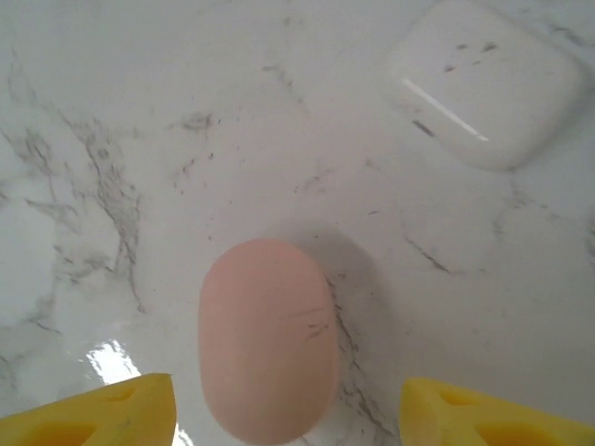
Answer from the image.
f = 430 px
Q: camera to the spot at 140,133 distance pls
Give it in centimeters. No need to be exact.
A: About 18 centimeters
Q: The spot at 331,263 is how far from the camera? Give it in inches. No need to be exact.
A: About 6 inches
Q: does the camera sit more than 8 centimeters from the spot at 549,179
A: Yes
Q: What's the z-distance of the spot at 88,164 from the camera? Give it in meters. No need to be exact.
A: About 0.18 meters
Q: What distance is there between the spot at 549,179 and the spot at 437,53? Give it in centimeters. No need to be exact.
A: About 5 centimeters
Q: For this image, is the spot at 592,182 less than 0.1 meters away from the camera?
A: No
